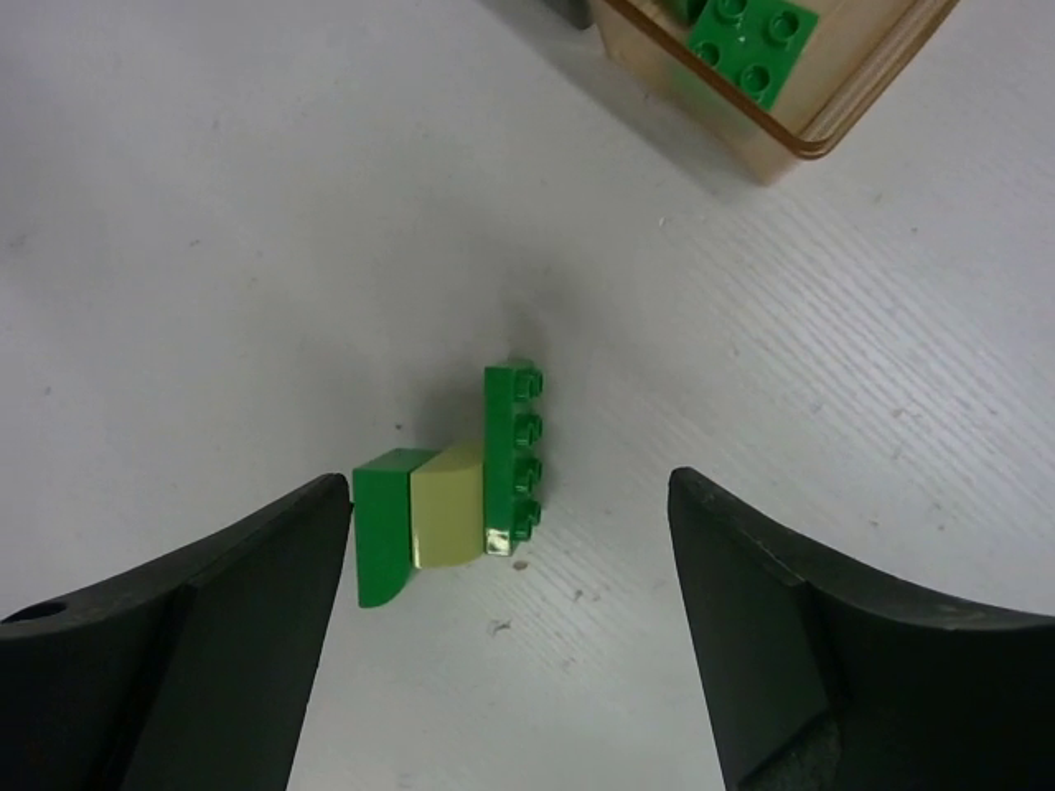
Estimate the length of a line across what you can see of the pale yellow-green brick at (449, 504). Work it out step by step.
Physical span ~ 2.3 cm
Opposite edges: (410, 505), (481, 504)
Span in pixels = sqrt((481 - 410)**2 + (505 - 504)**2) = 71 px
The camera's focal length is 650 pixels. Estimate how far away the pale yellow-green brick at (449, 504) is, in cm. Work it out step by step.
Distance from the camera = focal length * physical span / span in pixels = 650 * 2.3 / 71 = 21.1 cm
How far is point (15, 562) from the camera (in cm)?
30.1
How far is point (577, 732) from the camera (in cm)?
25.6
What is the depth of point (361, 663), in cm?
27.1
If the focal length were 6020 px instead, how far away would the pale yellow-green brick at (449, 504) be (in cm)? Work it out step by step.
Distance from the camera = focal length * physical span / span in pixels = 6020 * 2.3 / 71 = 195.0 cm
